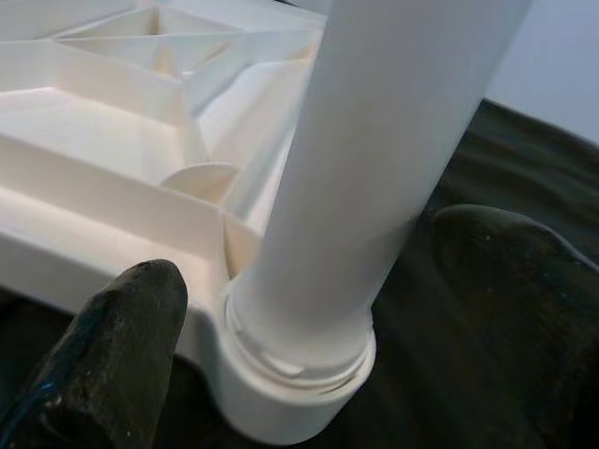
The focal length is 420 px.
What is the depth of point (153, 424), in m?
0.07
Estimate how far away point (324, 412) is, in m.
0.12
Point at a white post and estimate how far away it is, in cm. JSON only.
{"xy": [419, 28], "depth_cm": 6.6}
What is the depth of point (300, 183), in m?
0.09
